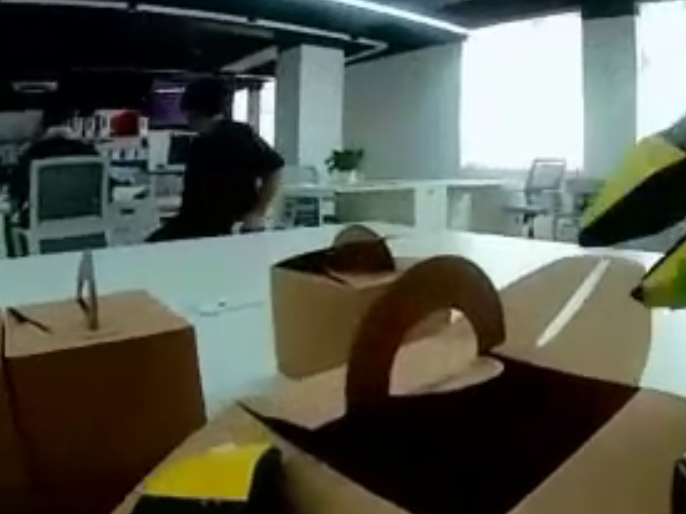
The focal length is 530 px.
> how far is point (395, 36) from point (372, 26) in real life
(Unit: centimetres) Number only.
27.2
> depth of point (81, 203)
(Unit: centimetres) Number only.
235.4
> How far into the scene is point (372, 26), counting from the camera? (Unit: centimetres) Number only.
498.8
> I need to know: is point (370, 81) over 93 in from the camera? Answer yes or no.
Yes.
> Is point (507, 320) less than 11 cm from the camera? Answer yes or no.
No.
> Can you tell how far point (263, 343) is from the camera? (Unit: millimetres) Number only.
465
